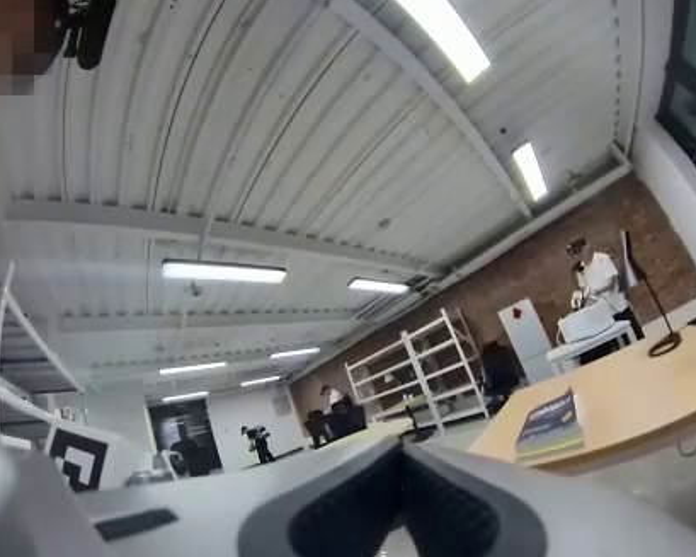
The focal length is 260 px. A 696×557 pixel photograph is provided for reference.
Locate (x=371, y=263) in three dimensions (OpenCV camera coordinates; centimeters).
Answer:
(32.3, -21.5, 355.2)

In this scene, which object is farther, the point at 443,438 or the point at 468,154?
the point at 443,438

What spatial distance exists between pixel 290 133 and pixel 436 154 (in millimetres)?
1366

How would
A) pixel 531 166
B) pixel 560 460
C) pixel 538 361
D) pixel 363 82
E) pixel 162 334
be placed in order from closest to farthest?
1. pixel 560 460
2. pixel 363 82
3. pixel 531 166
4. pixel 538 361
5. pixel 162 334

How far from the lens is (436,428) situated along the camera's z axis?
418.6 centimetres

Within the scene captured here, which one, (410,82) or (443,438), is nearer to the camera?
(410,82)

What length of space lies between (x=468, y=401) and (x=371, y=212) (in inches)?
153.90

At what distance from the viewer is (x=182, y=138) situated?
1580 mm

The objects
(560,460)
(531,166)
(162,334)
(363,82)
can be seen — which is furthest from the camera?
(162,334)

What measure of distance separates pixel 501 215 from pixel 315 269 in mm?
3042

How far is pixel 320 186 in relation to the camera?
2370mm

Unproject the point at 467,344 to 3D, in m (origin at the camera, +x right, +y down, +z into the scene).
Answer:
(2.244, 1.245, 4.389)

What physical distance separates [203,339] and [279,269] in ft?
9.335

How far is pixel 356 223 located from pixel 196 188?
1.691 m

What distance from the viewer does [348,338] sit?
5650mm

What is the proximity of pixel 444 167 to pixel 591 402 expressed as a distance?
99.48 inches

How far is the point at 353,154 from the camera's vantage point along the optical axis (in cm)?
212.5

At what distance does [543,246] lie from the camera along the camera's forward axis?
3.494m

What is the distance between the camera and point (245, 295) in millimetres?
3690

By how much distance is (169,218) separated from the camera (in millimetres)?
2017

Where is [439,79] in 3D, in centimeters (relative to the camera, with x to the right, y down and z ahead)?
(61.1, -150.9, 160.9)

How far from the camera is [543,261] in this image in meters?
3.479

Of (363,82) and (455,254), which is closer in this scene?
(363,82)
